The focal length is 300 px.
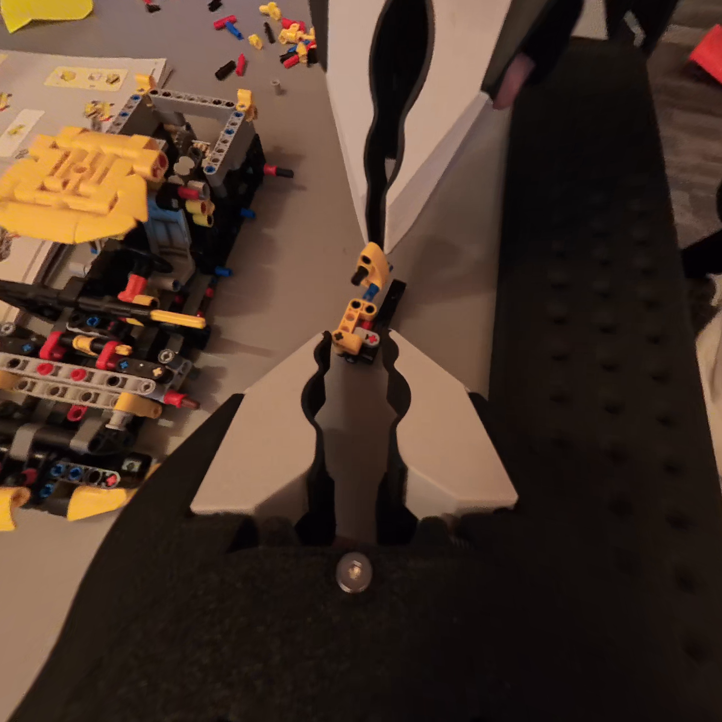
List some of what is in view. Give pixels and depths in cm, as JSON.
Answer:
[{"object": "yellow connector", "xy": [373, 266], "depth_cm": 13.9}, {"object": "black perforated mat", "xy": [586, 351], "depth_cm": 15.2}, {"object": "instruction booklet", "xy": [86, 78], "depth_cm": 25.6}]

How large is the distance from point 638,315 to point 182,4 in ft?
1.59

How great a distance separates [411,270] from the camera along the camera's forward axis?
0.634ft

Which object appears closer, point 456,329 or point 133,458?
point 133,458

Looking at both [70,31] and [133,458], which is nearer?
[133,458]

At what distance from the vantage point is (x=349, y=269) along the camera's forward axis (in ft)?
0.64

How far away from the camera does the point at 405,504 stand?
0.244 feet

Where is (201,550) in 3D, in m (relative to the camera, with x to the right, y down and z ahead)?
(-0.029, 0.035, 0.056)

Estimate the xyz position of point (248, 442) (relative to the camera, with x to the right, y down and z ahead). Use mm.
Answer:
(-29, 21, 77)

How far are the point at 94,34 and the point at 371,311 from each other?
1.306 feet

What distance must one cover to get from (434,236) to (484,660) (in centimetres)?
20.7

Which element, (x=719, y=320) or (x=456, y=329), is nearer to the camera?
(x=456, y=329)

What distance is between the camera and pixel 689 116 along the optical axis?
131.1 centimetres

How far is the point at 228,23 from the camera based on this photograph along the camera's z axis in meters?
0.28

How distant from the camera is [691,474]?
0.13m

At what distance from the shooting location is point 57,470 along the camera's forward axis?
12.9 centimetres

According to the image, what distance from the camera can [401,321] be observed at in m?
0.18

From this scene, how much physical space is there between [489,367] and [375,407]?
6.8 centimetres
